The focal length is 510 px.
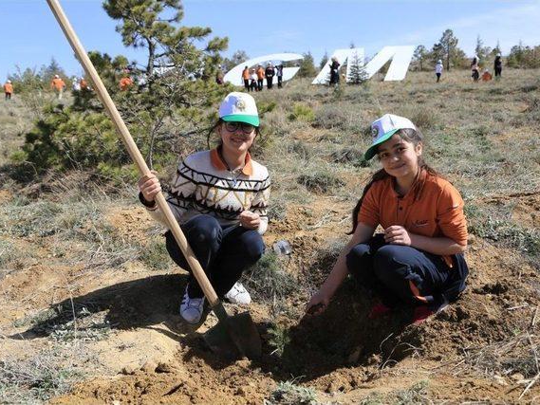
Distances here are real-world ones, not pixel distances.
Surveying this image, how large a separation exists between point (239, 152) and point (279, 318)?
110 centimetres

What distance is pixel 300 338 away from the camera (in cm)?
300

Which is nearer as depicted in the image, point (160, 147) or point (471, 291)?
point (471, 291)

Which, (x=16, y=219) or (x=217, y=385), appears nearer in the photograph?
(x=217, y=385)

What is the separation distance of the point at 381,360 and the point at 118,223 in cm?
273

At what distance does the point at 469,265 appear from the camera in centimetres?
323

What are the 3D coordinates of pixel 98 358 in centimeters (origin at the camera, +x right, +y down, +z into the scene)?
(-86, 78, 258)

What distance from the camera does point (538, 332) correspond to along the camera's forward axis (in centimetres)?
238

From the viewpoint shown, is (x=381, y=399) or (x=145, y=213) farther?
(x=145, y=213)

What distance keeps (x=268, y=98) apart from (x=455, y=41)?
2566 centimetres

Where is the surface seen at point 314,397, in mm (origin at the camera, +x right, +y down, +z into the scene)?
(185, 812, 2119)

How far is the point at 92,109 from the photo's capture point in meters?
6.83

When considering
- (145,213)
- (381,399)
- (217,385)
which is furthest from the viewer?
(145,213)

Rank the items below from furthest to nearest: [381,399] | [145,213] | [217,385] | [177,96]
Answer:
[177,96] → [145,213] → [217,385] → [381,399]

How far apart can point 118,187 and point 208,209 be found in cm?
358

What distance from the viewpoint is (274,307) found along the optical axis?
3307 mm

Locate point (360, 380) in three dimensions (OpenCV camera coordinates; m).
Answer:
(0.43, 0.86, 2.45)

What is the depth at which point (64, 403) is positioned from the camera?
220cm

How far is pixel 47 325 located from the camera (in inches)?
117

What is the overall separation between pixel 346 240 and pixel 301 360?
1.14 m

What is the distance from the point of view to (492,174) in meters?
6.15

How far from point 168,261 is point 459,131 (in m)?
7.16

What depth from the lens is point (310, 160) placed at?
7.18 m
